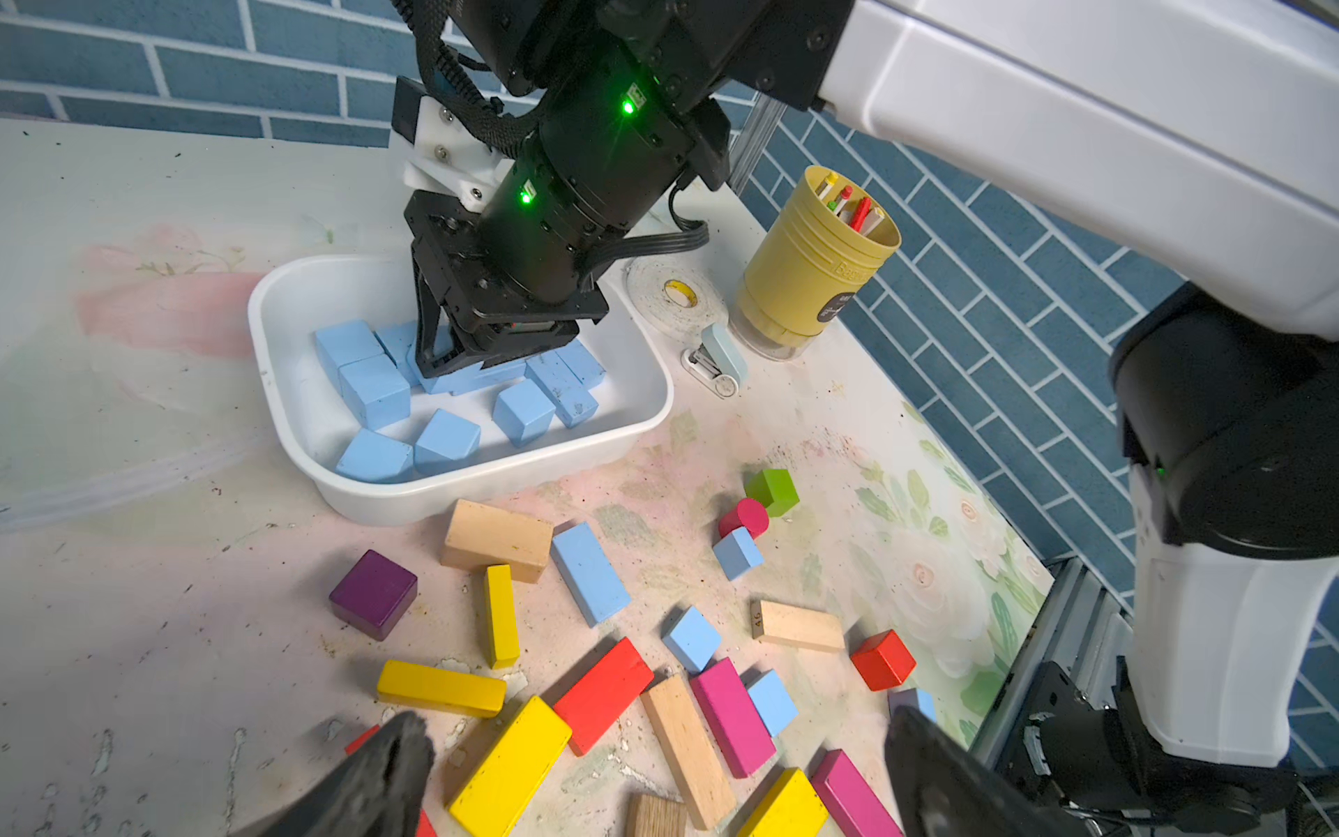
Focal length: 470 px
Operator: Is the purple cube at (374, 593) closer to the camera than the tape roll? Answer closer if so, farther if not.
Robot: closer
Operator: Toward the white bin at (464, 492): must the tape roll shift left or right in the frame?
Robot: left
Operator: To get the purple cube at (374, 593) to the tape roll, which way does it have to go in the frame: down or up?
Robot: up
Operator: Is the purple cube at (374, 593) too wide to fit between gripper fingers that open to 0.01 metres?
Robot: Yes
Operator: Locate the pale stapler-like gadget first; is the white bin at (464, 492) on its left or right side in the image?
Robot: left
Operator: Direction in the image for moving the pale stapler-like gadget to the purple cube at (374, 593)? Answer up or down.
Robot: down
